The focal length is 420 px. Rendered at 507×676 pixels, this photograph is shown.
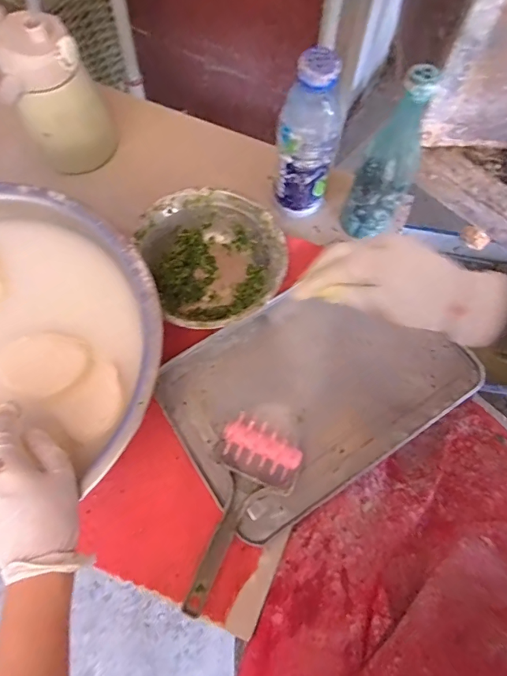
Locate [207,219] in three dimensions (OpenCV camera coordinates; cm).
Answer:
(-6.3, -16.0, 56.8)

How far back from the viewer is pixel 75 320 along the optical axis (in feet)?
1.52

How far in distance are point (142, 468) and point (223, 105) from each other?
1.16 m

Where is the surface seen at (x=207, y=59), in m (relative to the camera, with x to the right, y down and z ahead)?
(-0.129, -0.771, 1.159)

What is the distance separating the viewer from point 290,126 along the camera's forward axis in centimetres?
46.3

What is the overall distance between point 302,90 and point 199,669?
1.33 m

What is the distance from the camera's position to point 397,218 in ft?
1.99

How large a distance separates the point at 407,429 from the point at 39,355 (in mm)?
416

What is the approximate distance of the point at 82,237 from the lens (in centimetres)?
48.1

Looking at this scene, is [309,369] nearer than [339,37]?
Yes

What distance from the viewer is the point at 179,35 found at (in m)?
1.14

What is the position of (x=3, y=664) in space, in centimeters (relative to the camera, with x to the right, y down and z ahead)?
(-16.9, 22.0, 28.2)

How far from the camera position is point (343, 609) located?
0.40 metres

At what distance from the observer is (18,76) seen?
47.9cm

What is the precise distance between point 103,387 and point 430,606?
37.9 centimetres

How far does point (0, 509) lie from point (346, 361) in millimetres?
381

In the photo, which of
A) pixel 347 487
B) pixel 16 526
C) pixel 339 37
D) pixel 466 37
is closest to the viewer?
pixel 16 526

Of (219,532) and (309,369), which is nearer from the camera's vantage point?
(219,532)

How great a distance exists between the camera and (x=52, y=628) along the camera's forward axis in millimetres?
306

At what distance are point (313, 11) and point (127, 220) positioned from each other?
0.67 metres

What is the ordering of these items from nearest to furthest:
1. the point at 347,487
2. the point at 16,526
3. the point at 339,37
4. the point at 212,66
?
the point at 16,526 → the point at 347,487 → the point at 339,37 → the point at 212,66

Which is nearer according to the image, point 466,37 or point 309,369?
point 466,37

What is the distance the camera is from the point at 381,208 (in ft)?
1.74
